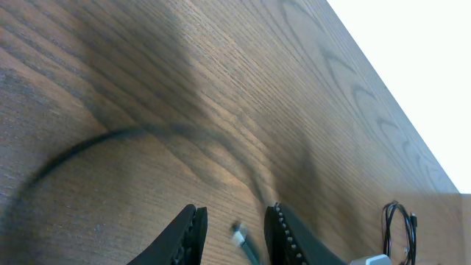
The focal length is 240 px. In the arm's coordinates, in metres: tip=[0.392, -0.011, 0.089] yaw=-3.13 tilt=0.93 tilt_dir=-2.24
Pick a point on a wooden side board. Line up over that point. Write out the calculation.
Wooden side board: at (244, 73)
Spot straight below the gripper: (145, 202)
Error right in the image ≈ 0.088 m
Error up in the image ≈ 0.125 m
Image right, in the arm's axes = (cos(yaw), sin(yaw)) = (cos(-3.13), sin(-3.13)) = (-1.000, -0.012)
Image up, in the arm's axes = (-sin(yaw), cos(yaw)) = (0.012, -1.000)
Move = error right * image right + error up * image up = 0.088 * (-1.000, -0.012) + 0.125 * (0.012, -1.000) = (-0.086, -0.126) m
Goal = tip + move = (0.392, -0.011) + (-0.086, -0.126) = (0.306, -0.137) m
Length of the move = sqrt((-0.086)^2 + (-0.126)^2) = 0.153 m
Lined up before moving (within 0.02 m)? 0.153 >= 0.02, so no
